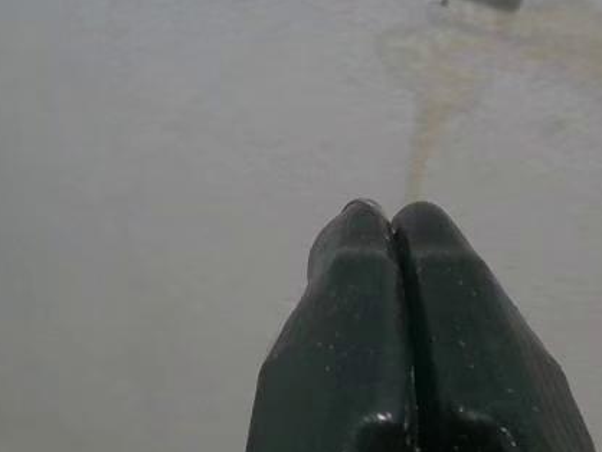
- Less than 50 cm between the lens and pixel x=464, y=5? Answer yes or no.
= Yes
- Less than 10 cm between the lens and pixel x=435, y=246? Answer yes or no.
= Yes
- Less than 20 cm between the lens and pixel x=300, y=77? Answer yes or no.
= No
